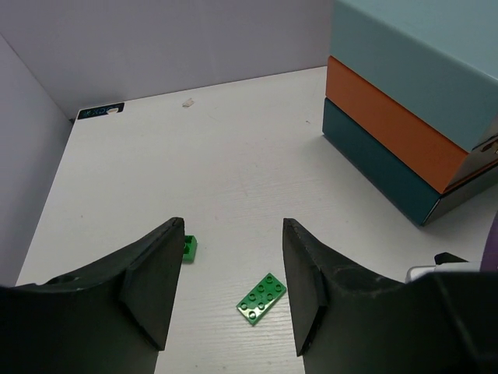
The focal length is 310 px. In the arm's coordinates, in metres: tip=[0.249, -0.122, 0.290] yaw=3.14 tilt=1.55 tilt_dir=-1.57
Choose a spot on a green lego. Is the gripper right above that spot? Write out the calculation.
Green lego: pixel (258, 301)
Where the gripper would land: (263, 345)
Gap right in the image ≈ -0.004 m
Gap up in the image ≈ 0.050 m
Image right, in the arm's axes = (cos(yaw), sin(yaw)) = (cos(3.14), sin(3.14)) = (-1.000, 0.002)
Image up, in the arm's axes = (-sin(yaw), cos(yaw)) = (-0.002, -1.000)
Move = gap right × image right + gap up × image up = -0.004 × (-1.000, 0.002) + 0.050 × (-0.002, -1.000) = (0.004, -0.050) m
Goal = tip + move = (0.249, -0.122) + (0.004, -0.050) = (0.253, -0.172) m
Distance to move = √(0.004² + (-0.050)²) = 0.050 m
Lined up (within 0.02 m)? 0.050 ≥ 0.02, so no
